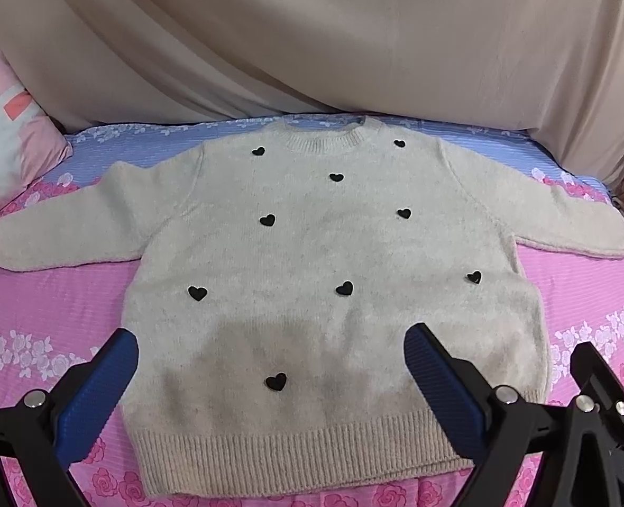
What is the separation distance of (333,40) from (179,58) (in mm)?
237

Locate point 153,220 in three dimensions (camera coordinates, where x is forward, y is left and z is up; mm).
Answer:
(386, 206, 42)

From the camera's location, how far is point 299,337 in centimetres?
31.9

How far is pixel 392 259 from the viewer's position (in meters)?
0.379

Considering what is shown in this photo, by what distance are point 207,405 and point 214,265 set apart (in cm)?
15.6

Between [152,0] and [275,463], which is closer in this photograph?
[275,463]

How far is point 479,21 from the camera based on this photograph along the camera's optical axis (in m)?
0.315

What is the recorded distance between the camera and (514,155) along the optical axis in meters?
0.526

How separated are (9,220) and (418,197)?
65.1cm

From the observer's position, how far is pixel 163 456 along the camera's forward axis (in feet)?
0.749

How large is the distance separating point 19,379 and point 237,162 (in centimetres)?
43.4

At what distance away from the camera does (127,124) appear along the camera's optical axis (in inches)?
20.74

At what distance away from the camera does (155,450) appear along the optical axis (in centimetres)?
23.1

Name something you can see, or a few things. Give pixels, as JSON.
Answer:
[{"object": "pink floral bedsheet", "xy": [588, 312]}]

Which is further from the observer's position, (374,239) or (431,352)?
(374,239)

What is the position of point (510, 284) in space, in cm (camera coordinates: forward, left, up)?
(35.5, -25.3, -4.2)

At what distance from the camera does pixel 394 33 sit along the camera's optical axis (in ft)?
1.140

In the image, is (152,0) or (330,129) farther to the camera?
(330,129)
